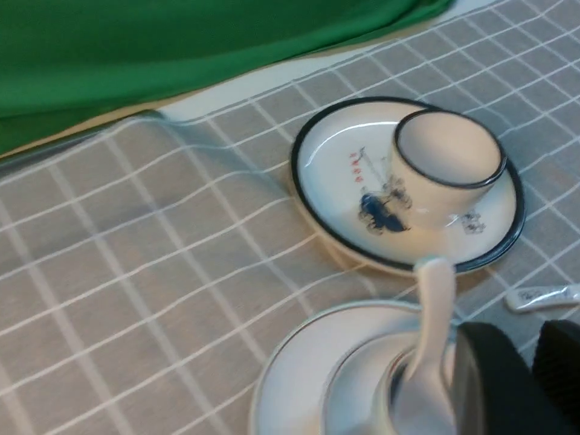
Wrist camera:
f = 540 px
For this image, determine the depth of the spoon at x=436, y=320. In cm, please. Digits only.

24.9

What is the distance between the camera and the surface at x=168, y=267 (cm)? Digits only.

38.6

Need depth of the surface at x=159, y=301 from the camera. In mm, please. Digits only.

371

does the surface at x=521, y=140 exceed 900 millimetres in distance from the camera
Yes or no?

No

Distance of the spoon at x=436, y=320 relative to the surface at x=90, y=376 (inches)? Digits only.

8.5

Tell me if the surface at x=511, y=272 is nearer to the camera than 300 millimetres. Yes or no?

No

